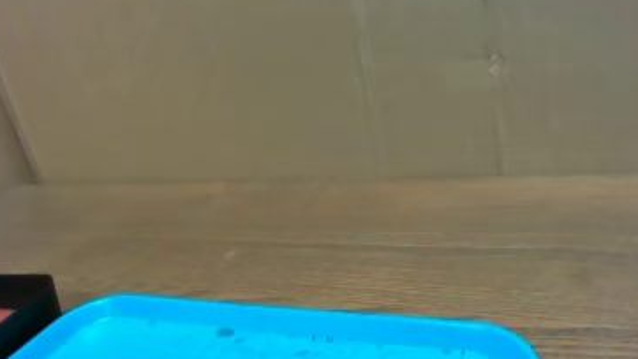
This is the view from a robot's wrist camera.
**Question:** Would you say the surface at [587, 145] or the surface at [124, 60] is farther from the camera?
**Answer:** The surface at [124, 60].

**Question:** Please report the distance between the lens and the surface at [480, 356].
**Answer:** 36.1 cm.

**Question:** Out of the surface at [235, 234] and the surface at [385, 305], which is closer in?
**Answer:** The surface at [385, 305].

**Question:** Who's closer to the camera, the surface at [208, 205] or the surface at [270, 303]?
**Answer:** The surface at [270, 303].

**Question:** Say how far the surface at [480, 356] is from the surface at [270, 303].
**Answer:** 19.3 cm.

